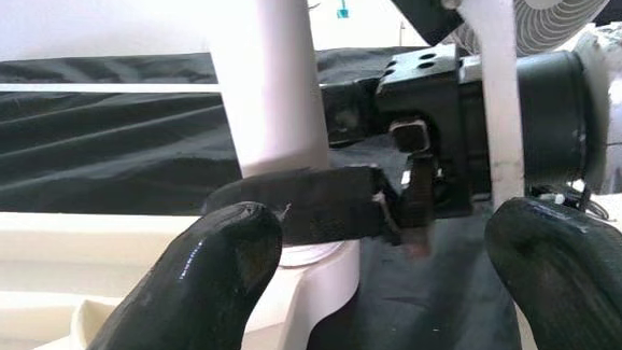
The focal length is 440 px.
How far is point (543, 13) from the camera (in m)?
0.455
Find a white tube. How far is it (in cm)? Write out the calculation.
Location: (262, 45)
Edges: (215, 64), (313, 49)
Size in the image = √((313 - 215)² + (64 - 49)²) = 99 px
Actual size ≈ 3.6 cm
Depth = focal length · actual size / size in the image = 440 · 3.6 / 99 = 16.0 cm
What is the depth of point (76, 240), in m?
0.230
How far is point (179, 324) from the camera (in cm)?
6.1
